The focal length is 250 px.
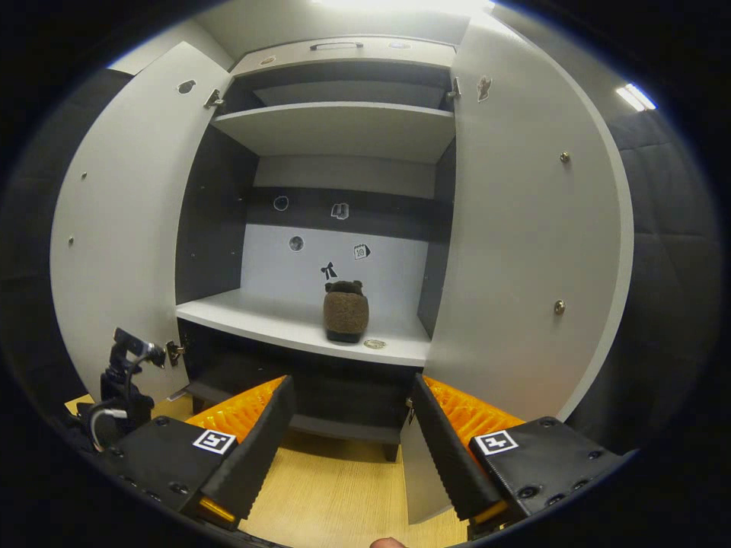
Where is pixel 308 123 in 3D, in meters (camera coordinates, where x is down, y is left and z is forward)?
(-0.348, 0.112, 0.397)

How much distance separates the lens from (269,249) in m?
0.62

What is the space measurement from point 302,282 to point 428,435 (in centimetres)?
57.8

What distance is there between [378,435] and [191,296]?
0.49 metres

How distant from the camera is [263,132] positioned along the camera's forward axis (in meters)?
0.43

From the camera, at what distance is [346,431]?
0.34 m

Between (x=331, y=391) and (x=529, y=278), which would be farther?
(x=331, y=391)

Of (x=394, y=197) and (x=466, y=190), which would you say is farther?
(x=394, y=197)

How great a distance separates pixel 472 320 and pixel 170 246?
0.50 m

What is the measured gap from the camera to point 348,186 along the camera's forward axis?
0.60 metres

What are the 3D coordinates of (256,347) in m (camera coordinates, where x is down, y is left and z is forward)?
(0.238, 0.309, 0.619)

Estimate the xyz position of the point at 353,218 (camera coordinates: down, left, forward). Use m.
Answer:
(-0.162, 0.029, 0.607)

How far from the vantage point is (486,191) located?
0.732 feet

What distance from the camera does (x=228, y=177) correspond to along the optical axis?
0.48 metres

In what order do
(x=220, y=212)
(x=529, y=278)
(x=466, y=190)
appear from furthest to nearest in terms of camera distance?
(x=220, y=212) → (x=466, y=190) → (x=529, y=278)

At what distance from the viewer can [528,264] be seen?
0.479ft

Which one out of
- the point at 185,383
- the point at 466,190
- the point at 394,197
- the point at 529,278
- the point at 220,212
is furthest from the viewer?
the point at 394,197

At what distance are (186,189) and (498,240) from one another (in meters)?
0.51

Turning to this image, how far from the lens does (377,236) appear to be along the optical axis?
0.61 metres

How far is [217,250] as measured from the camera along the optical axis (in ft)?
1.65

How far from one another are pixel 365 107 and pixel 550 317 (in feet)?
1.42

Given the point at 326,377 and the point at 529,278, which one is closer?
the point at 529,278

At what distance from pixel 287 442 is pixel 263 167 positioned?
795 millimetres
